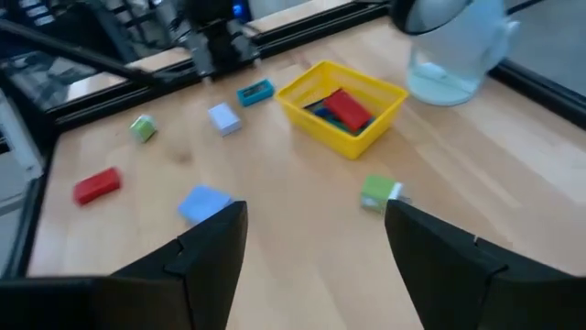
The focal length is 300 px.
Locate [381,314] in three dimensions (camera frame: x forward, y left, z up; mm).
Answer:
(276, -83, -141)

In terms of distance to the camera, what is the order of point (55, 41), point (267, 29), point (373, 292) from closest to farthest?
point (373, 292) → point (55, 41) → point (267, 29)

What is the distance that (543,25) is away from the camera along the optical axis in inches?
79.53

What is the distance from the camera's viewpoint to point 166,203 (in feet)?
1.331

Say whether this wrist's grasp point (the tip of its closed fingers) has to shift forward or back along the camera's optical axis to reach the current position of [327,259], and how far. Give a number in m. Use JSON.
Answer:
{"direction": "forward", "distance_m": 0.210}

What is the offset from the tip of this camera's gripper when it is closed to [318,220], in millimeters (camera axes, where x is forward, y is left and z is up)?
(243, -20, -48)

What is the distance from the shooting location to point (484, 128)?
40.1 centimetres

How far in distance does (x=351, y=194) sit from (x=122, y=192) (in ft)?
1.075

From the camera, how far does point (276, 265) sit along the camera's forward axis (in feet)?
1.065

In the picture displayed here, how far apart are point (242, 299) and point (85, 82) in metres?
0.644

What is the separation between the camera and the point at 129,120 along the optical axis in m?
0.548

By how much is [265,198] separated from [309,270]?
0.367 ft

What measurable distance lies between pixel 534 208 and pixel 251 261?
0.314m

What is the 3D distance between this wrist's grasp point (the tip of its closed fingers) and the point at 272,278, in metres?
0.233

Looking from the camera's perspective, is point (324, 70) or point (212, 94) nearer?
point (324, 70)

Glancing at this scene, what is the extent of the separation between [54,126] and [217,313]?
0.643 metres

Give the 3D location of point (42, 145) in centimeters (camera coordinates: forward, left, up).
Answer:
(52.2, 44.3, 3.3)

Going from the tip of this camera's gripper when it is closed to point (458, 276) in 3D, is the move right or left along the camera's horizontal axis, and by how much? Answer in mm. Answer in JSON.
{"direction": "right", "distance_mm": 27}

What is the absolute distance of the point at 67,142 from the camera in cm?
53.5

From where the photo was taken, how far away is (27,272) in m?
0.371

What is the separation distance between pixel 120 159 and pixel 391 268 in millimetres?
435

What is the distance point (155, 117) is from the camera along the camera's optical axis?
540 millimetres

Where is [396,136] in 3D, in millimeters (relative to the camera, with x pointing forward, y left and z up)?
(419, -146, 39)

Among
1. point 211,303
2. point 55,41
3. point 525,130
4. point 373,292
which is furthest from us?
point 55,41

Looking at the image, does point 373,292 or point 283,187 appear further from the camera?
point 283,187

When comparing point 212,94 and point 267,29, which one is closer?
point 212,94

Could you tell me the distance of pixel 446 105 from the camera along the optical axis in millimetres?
440
